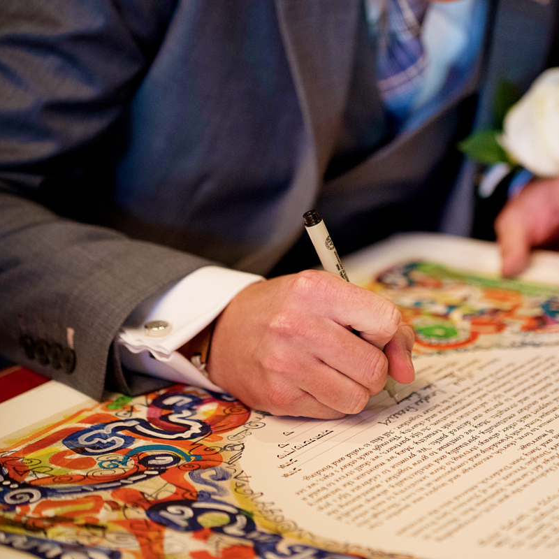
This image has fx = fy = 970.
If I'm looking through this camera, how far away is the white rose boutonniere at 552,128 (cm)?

About 76.0 cm.

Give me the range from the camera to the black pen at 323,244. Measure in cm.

About 53.5 cm.

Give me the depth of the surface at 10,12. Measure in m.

About 0.605 m.

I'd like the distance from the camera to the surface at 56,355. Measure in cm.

About 58.2 cm.

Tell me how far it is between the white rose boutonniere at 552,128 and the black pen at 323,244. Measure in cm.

About 29.2 cm.

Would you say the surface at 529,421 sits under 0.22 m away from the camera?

No.

